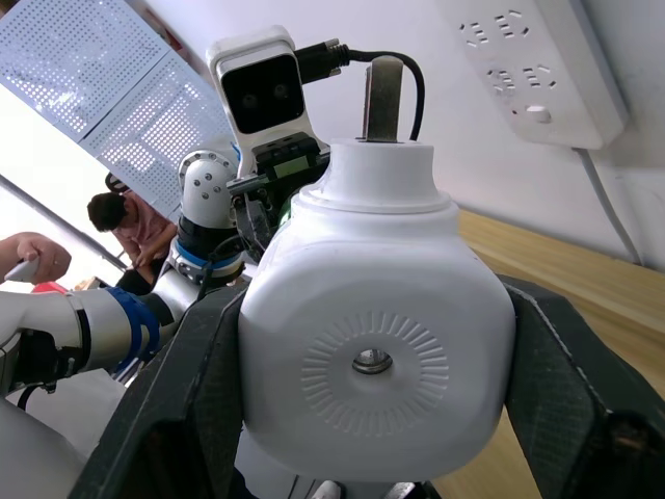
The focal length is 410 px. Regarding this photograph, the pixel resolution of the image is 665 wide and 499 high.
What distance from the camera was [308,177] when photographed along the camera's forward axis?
0.226m

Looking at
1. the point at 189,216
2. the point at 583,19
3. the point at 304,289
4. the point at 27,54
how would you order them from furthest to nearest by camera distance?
1. the point at 27,54
2. the point at 189,216
3. the point at 583,19
4. the point at 304,289

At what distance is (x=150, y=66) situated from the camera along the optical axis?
4.109 ft

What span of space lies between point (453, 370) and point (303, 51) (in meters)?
0.198

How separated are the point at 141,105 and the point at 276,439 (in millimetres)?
1423

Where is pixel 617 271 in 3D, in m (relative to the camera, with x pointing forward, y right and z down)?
(0.388, 0.277, 0.022)

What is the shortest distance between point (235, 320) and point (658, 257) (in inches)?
16.68

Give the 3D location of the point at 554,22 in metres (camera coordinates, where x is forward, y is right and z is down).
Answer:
(0.228, 0.127, -0.128)

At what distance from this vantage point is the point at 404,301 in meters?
0.076

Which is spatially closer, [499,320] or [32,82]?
[499,320]

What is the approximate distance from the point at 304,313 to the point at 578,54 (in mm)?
249

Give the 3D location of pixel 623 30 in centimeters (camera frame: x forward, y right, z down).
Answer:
(23.2, 16.9, -12.5)

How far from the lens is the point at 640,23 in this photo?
22.5cm

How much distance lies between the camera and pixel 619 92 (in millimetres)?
263

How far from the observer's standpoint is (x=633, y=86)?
255mm

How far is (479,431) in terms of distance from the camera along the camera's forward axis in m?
0.085

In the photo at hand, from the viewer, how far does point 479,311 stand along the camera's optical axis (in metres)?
0.077

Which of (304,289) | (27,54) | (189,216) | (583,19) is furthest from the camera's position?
(27,54)

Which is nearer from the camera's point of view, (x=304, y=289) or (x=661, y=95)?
(x=304, y=289)

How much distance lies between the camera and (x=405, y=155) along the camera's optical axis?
0.078 metres

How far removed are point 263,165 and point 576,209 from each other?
1.125 ft

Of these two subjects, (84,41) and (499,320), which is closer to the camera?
(499,320)

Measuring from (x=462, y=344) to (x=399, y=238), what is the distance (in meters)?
0.024
